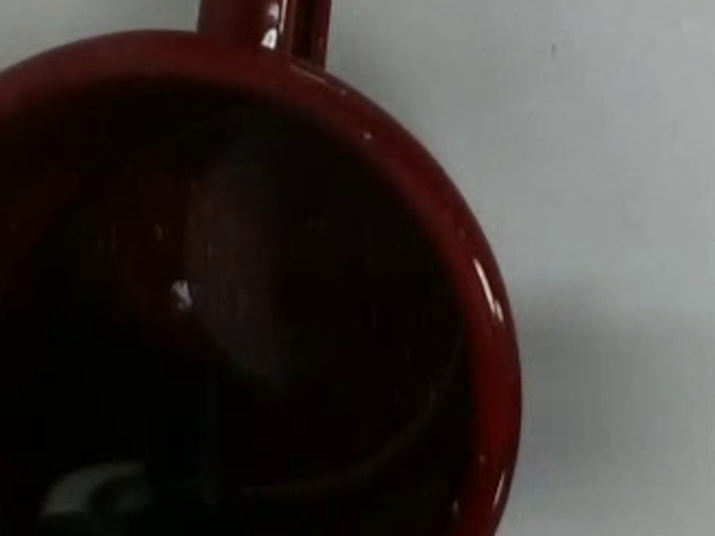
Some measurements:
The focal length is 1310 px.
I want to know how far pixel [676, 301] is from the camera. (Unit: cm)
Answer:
26.6
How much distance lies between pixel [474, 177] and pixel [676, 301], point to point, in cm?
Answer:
4.6
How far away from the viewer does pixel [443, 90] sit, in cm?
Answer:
26.1
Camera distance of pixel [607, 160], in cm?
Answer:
26.2
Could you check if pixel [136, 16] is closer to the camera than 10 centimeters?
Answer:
No
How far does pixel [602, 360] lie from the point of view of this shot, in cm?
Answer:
26.9
